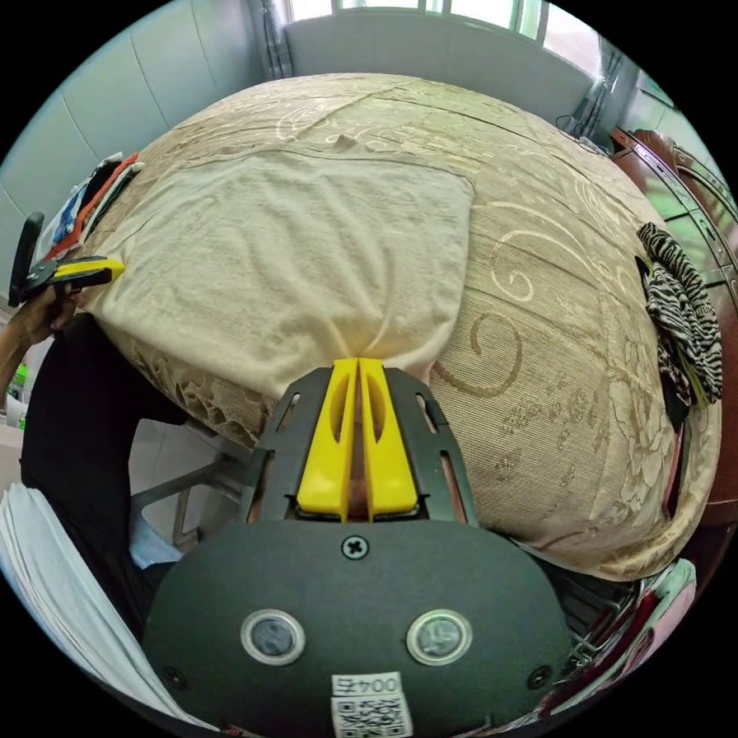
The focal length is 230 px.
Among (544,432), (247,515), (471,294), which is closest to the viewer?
(247,515)

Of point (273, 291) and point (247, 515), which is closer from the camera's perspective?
point (247, 515)

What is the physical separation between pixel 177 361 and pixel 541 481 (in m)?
0.395

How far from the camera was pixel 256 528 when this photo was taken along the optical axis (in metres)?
0.046

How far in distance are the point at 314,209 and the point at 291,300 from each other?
13.8 centimetres

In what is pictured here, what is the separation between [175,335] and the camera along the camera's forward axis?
19.3cm

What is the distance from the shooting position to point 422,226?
0.225 metres

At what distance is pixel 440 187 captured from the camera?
0.822 ft

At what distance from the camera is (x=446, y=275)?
197 millimetres

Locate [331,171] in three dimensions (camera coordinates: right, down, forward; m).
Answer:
(-0.053, -0.296, 0.268)

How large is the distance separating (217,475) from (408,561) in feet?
2.532

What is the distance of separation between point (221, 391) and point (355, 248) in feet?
0.645

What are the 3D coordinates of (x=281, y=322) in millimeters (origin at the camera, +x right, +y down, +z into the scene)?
(-79, -42, 196)

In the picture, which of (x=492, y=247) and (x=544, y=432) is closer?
(x=544, y=432)

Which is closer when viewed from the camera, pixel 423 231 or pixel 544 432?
pixel 544 432

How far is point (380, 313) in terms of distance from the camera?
0.194 m

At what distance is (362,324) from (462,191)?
254 mm

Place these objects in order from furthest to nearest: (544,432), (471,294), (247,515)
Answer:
(471,294) → (544,432) → (247,515)

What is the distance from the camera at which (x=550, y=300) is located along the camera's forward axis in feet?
0.743

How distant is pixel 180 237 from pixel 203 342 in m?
0.197

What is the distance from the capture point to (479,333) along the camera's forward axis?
8.13 inches

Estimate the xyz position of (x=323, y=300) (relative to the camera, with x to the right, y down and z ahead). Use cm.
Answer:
(-4.1, -6.2, 19.8)

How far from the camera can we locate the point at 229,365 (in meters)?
0.187
